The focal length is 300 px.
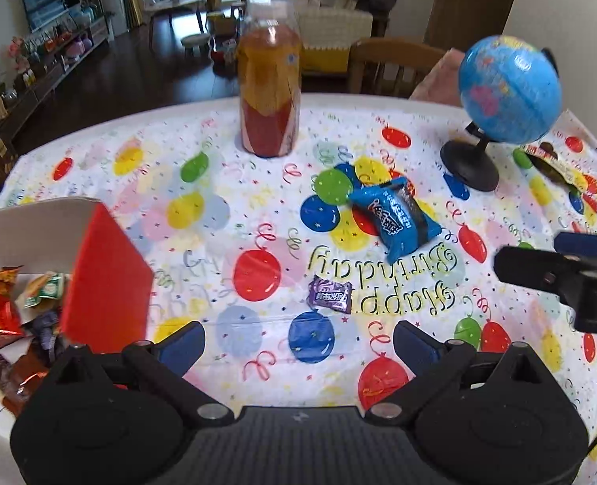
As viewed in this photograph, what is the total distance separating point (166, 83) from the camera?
1.881m

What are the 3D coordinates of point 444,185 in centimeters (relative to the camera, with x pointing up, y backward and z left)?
(7.3, -33.4, -18.2)

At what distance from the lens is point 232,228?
287 mm

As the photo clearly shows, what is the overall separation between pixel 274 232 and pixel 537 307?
310 mm

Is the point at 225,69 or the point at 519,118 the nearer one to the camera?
the point at 519,118

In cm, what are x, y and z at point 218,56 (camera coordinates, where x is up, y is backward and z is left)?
(149.8, -198.5, 63.6)

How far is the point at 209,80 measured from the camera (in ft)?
6.148

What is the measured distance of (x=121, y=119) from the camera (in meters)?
0.392

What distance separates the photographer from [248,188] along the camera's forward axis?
1.038ft

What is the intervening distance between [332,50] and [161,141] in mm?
1606

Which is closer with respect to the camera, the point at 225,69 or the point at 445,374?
the point at 445,374

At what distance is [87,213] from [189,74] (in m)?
2.309

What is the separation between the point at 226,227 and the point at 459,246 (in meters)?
0.246

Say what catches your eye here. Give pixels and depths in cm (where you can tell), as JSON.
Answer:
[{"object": "small purple candy wrapper", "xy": [330, 296], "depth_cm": 25.2}, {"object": "bottle", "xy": [270, 85], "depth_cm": 26.3}, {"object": "desk", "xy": [223, 242], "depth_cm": 27.5}, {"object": "red-orange bag", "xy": [0, 302]}, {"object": "green-and-white packet", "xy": [45, 292]}]

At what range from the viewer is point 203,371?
0.211 m

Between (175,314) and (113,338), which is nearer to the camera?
(113,338)

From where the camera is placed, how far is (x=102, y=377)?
64mm

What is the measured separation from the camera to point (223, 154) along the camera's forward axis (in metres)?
0.343
